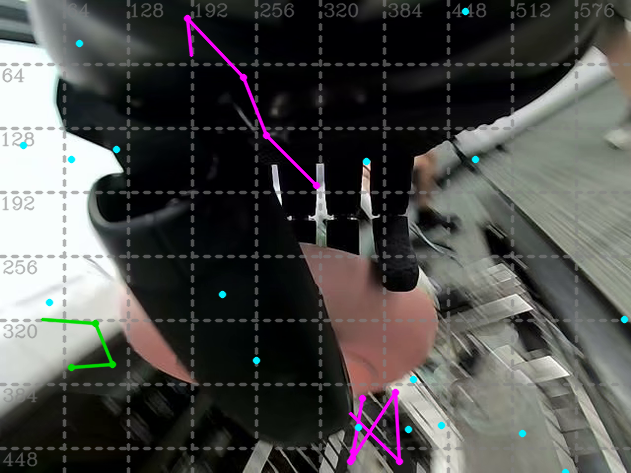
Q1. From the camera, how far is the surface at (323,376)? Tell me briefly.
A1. I'd say 7.9 cm.

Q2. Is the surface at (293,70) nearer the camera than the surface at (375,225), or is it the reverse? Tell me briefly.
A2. The surface at (293,70), it seems.

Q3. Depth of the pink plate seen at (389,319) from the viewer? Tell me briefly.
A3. Looks like 13.0 cm.

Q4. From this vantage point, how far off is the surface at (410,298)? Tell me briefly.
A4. About 13.5 cm from the camera.

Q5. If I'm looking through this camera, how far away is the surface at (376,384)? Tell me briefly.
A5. 15.7 cm or so.

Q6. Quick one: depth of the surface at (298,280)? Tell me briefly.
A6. I'd estimate 6.8 cm.

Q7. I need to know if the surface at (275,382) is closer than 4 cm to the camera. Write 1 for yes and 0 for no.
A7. 0

